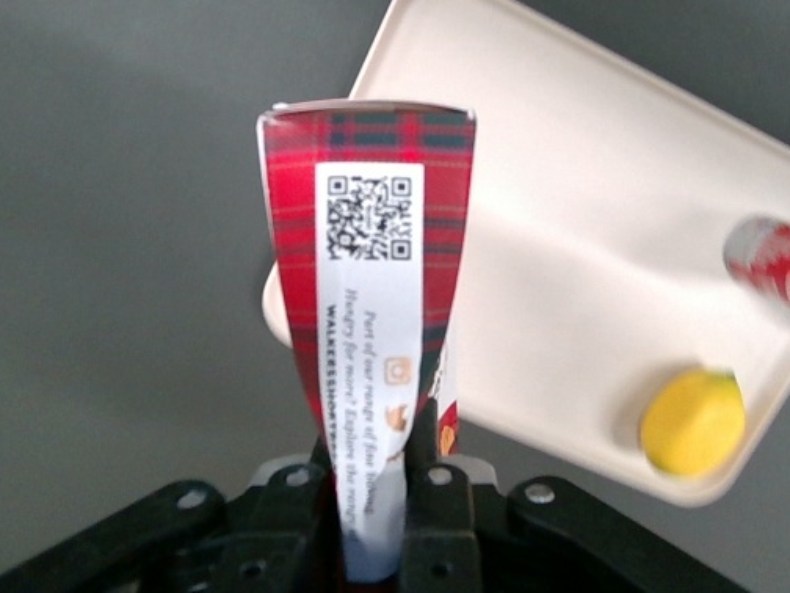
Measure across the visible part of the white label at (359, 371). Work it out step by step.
Physical span ≈ 1.8 cm
Edges: (318, 371), (417, 371)
Span in the image = 417 − 318 = 99 px
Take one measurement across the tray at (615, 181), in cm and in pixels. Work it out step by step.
Physical span ≈ 27.0 cm
Edges: (475, 423), (659, 78)
Span in the image = √((659 − 475)² + (423 − 78)²) = 391 px
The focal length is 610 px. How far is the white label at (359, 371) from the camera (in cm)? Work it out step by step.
Distance = focal length × physical span ÷ span in the image = 610 × 1.8 ÷ 99 = 11.1 cm
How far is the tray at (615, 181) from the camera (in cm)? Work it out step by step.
Distance = focal length × physical span ÷ span in the image = 610 × 27.0 ÷ 391 = 42.1 cm
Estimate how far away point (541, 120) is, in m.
0.400
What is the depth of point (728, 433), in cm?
40.8
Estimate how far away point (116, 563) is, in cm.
9.3
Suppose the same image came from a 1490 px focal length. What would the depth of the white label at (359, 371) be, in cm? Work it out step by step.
Distance = focal length × physical span ÷ span in the image = 1490 × 1.8 ÷ 99 = 27.1 cm
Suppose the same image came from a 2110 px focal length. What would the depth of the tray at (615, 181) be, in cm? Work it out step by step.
Distance = focal length × physical span ÷ span in the image = 2110 × 27.0 ÷ 391 = 145.7 cm
